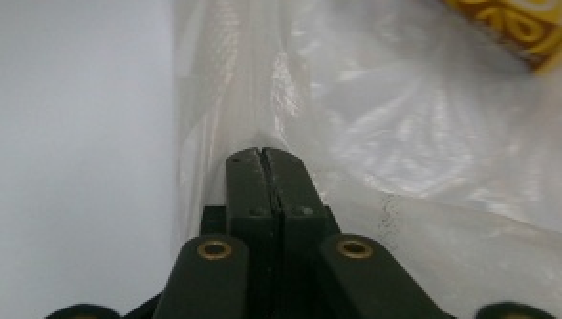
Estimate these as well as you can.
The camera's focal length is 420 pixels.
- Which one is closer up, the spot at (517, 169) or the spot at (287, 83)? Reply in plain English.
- The spot at (517, 169) is nearer.
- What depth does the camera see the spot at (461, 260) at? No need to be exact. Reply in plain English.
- Around 88 mm.
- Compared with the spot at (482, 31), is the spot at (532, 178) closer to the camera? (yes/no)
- Yes
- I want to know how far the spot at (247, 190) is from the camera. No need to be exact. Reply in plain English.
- 88 mm or so.
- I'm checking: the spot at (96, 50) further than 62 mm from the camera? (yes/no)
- Yes
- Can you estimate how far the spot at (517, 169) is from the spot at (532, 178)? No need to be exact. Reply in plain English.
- Roughly 3 mm.
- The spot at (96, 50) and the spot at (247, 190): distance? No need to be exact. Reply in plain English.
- Around 92 mm, point to point.
